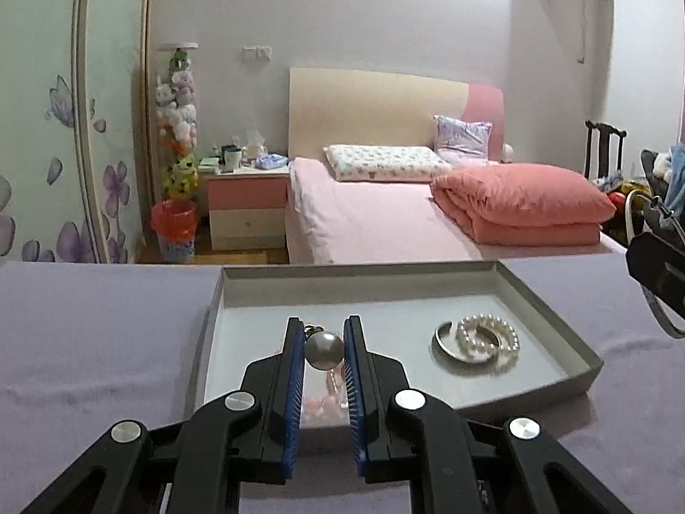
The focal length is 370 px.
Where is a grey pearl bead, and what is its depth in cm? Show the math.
Position in the image: (324, 348)
Edge pixels: (317, 370), (330, 332)
Span in the image = √((330 − 317)² + (370 − 332)²) = 40 px
Actual span ≈ 1.4 cm
Distance = focal length × actual span ÷ span in the image = 370 × 1.4 ÷ 40 = 12.9 cm
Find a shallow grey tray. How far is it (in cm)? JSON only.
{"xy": [536, 337], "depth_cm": 32.7}
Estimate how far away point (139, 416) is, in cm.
22.5
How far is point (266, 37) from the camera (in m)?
1.961
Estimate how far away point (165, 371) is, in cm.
27.3
